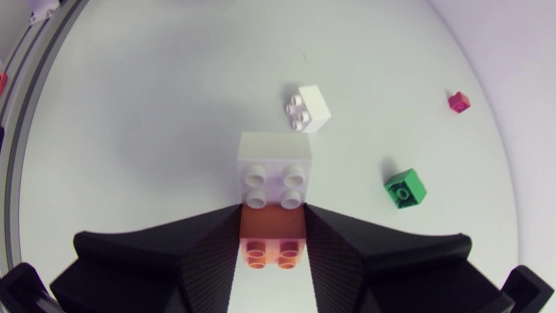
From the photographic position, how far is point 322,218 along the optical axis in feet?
0.26

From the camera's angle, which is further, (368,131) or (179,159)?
(368,131)

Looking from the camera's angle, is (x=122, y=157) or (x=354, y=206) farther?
(x=354, y=206)

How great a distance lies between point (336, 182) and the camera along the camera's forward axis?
0.20 meters

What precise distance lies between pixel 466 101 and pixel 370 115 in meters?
0.23

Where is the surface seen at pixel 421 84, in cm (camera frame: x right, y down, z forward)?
(22.5, -11.1, 29.6)

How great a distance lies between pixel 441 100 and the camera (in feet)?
0.99

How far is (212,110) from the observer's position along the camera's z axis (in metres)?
0.19

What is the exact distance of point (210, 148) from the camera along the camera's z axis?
7.11 inches

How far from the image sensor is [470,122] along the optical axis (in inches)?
12.63

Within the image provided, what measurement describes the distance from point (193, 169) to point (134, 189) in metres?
0.05

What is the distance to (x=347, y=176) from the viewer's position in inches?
8.14

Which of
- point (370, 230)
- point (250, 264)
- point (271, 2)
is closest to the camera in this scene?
point (370, 230)

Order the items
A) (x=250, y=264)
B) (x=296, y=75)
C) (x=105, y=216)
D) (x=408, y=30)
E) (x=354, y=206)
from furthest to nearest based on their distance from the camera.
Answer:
(x=408, y=30)
(x=296, y=75)
(x=354, y=206)
(x=105, y=216)
(x=250, y=264)

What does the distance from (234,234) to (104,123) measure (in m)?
0.16

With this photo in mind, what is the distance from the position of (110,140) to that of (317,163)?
0.18 m

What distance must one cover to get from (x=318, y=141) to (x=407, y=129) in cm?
13.3

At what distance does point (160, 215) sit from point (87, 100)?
13.6cm

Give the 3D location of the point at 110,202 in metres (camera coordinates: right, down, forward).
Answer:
(-0.132, 0.037, 0.144)

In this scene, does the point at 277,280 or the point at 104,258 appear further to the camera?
the point at 277,280

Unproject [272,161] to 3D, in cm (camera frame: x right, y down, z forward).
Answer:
(-0.2, 0.2, 9.8)

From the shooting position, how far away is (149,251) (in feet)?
0.13

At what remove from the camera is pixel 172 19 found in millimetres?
213
